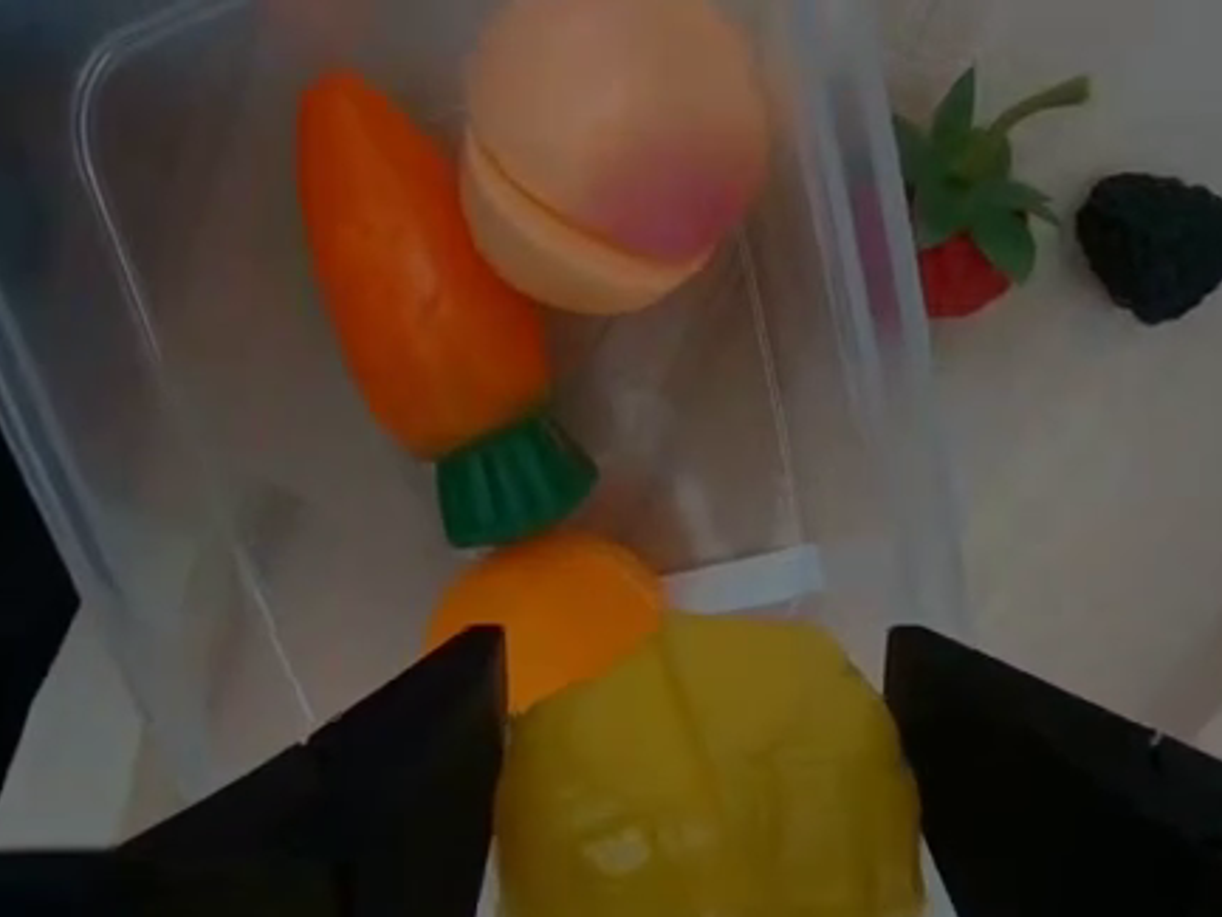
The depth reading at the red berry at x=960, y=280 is 16.9 centimetres.
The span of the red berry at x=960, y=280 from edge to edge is 1.3 centimetres.
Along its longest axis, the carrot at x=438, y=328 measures 8.5 centimetres.
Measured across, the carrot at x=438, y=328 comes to 3.0 centimetres.
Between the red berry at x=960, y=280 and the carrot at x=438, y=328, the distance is 9.6 centimetres.
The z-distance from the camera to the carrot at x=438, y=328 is 15.6 centimetres.
